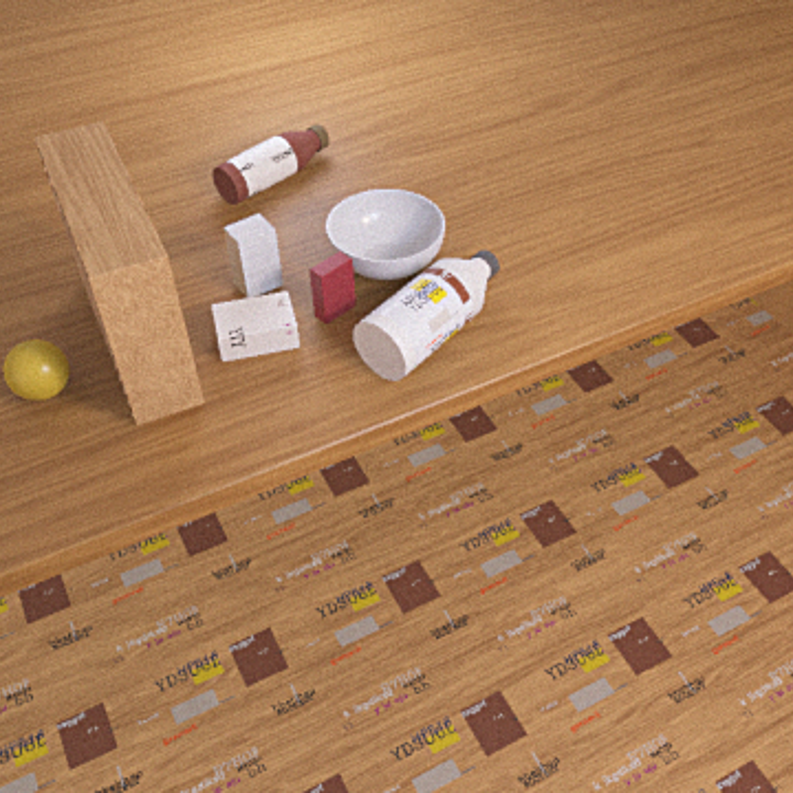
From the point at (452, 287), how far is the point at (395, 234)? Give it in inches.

6.8

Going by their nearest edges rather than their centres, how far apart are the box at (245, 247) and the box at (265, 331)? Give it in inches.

1.3

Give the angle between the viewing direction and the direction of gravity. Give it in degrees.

43

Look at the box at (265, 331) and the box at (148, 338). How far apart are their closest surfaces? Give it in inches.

1.3

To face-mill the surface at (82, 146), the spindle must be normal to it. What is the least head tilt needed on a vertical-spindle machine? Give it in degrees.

0

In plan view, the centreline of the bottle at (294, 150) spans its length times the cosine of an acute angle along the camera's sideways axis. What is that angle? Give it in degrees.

45

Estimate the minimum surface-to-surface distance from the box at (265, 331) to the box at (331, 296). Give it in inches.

0.9

